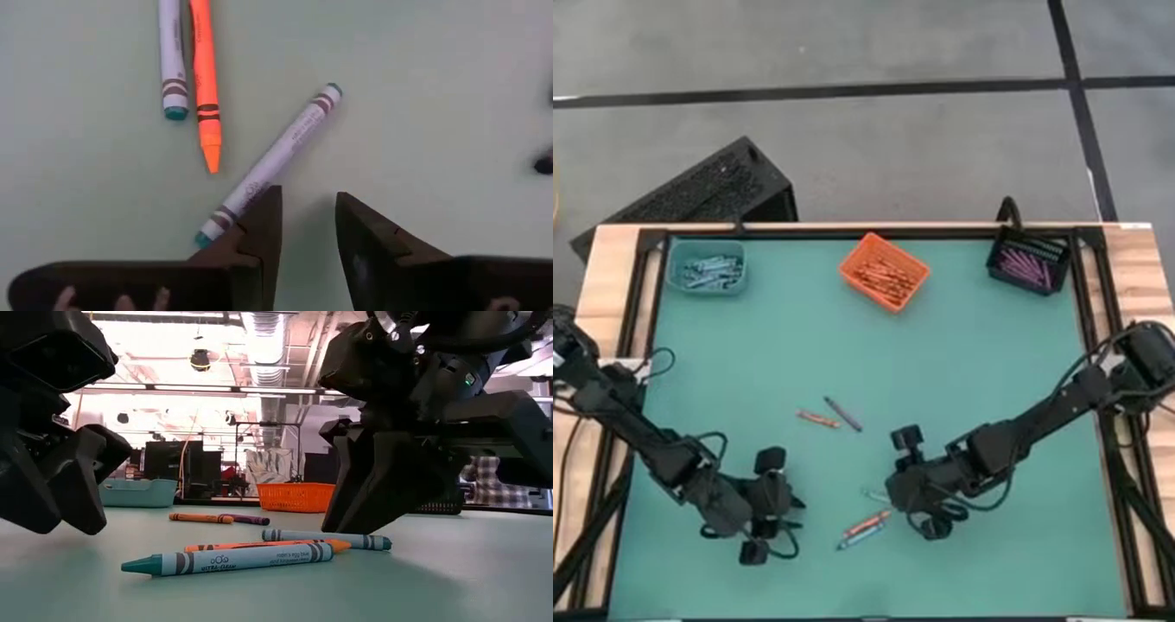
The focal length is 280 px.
(1) What's the sideways correction so the jaws line up with the teal crayon seen at 272,164?
Solution: 13 mm to the left
(2) Which one, up or down in the camera frame, makes the tool point straight at the teal crayon seen at 272,164?
Solution: up
